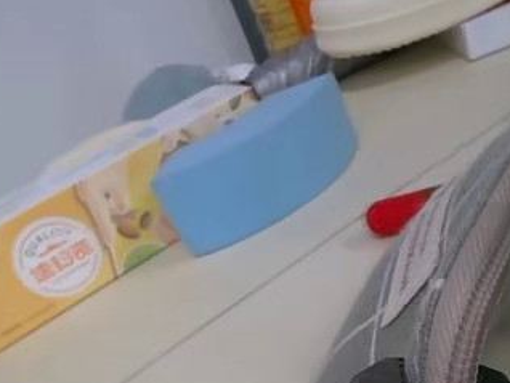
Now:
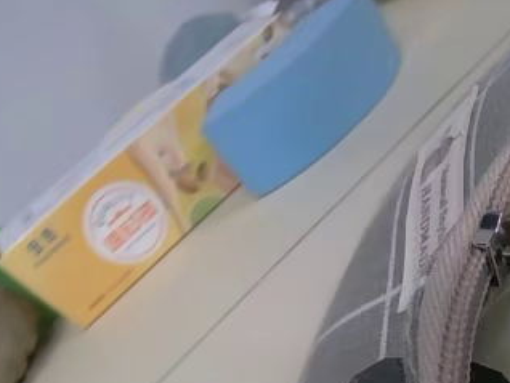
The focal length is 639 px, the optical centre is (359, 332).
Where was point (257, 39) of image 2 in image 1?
[224, 105]
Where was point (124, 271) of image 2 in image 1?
[46, 304]
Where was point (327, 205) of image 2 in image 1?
[262, 278]
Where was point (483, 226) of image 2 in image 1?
moved
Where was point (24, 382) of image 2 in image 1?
out of view
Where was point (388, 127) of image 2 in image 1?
[334, 213]
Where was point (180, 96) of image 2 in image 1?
[137, 144]
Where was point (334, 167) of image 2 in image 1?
[275, 241]
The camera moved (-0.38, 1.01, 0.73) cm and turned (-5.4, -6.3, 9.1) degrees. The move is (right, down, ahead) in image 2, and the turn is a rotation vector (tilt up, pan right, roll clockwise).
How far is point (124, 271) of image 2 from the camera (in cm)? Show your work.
Same point in image 1: (46, 304)
Lens distortion: small
Without the rotation = (46, 304) rotated by (5.4, 6.3, -9.1) degrees = (122, 289)
Shift in y = 289 − 271 = 18 px
Pixels from centre = 289 − 332 = -43 px
Depth = (focal length × move down − pixels from centre × move ahead) ÷ shift = (639 × 1.01 − (-43) × 0.73) ÷ 18 = (645.39 − (-31.39)) ÷ 18 = 676.78 ÷ 18 = 37.6 cm
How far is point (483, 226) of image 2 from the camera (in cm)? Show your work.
Same point in image 1: it moved, so can't triangulate
Estimated depth ≈ 7.9 cm
